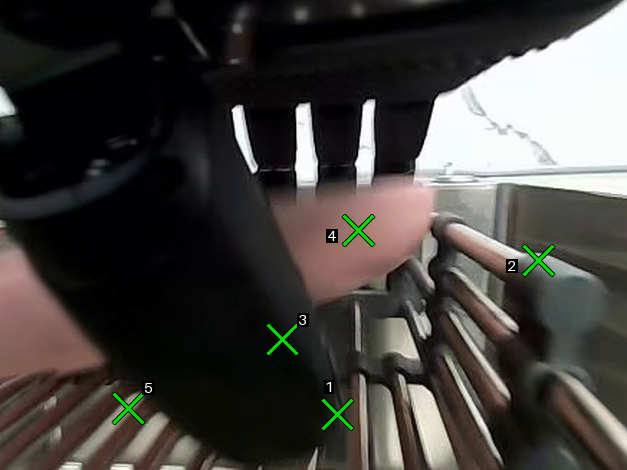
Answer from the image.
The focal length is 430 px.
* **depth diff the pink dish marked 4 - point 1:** 2.5 cm
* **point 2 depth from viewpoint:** 7.8 cm
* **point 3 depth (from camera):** 7.0 cm
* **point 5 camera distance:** 13.3 cm
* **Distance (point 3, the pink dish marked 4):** 5.3 cm
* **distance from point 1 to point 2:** 5.1 cm
